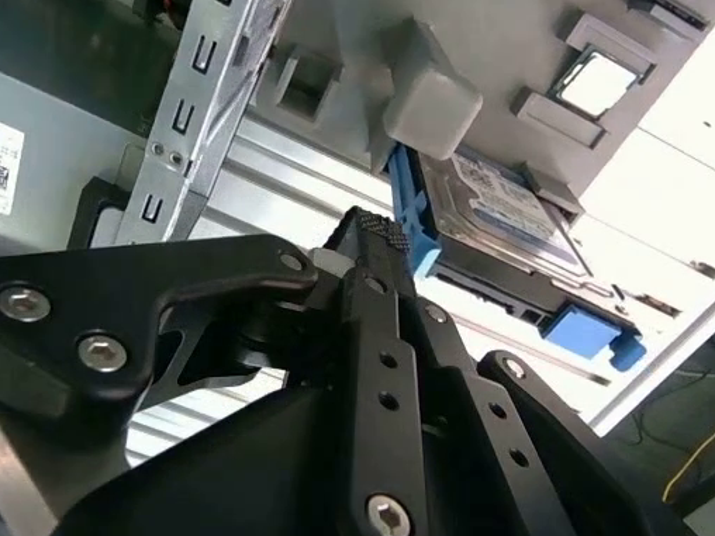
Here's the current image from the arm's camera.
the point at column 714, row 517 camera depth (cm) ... 175
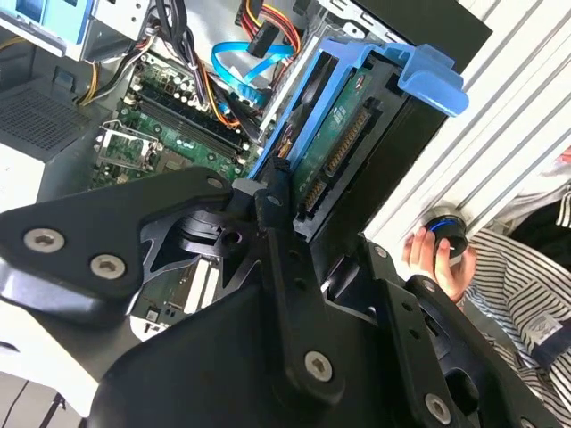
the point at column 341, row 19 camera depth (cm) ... 26
